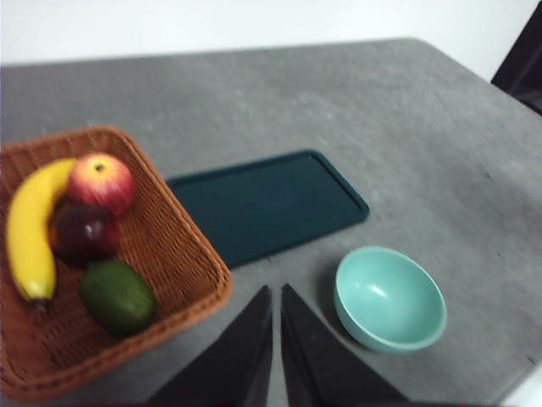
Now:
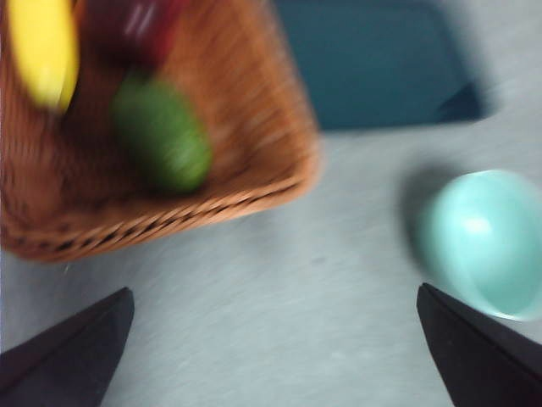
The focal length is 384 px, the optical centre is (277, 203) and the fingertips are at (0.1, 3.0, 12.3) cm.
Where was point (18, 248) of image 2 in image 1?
[22, 392]
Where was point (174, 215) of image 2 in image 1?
[130, 342]
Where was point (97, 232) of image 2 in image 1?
[77, 369]
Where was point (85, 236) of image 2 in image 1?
[68, 373]
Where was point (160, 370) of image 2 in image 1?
out of view
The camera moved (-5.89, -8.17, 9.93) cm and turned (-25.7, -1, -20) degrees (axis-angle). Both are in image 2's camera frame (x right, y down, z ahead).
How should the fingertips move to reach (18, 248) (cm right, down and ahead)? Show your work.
Match in image 1: (22, 392)
Lens distortion: small
Corrected for the turn = (22, 392) rotated by (25.7, 1, 20) degrees = (29, 121)
Disparity in y = 121 − 248 = -127 px
Pixels from centre = 121 − 203 = -82 px
Depth = (focal length × move down − pixels from centre × move ahead) / disparity = (384 × (-8.17) − (-82) × 9.93) / (-127) = (-3137.28 − (-814.26)) / (-127) = -2323.02 / (-127) = 18.3 cm
Right of the camera = (x − centre x) × depth / focal length = (18 − 277) × 18.3 / 384 = -12.3 cm
Down from the camera = (y − centre y) × depth / focal length = (248 − 203) × 18.3 / 384 = 2.1 cm
Offset = (right, down, depth) − fingertips = (-12.3, 2.1, 18.3) − (0.1, 3.0, 12.3) = (-12.4, -0.9, 6.0) cm
Between the fingers? no
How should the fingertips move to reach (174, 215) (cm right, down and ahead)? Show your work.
Match in image 1: (130, 342)
Lens distortion: small
Corrected for the turn = (130, 342) rotated by (25.7, 1, 20) degrees = (134, 112)
Disparity in y = 112 − 215 = -103 px
Pixels from centre = 112 − 203 = -91 px
Depth = (focal length × move down − pixels from centre × move ahead) / disparity = (384 × (-8.17) − (-91) × 9.93) / (-103) = (-3137.28 − (-903.63)) / (-103) = -2233.65 / (-103) = 21.7 cm
Right of the camera = (x − centre x) × depth / focal length = (174 − 277) × 21.7 / 384 = -5.8 cm
Down from the camera = (y − centre y) × depth / focal length = (215 − 203) × 21.7 / 384 = 0.7 cm
Offset = (right, down, depth) − fingertips = (-5.8, 0.7, 21.7) − (0.1, 3.0, 12.3) = (-5.9, -2.3, 9.4) cm
Between the fingers? no
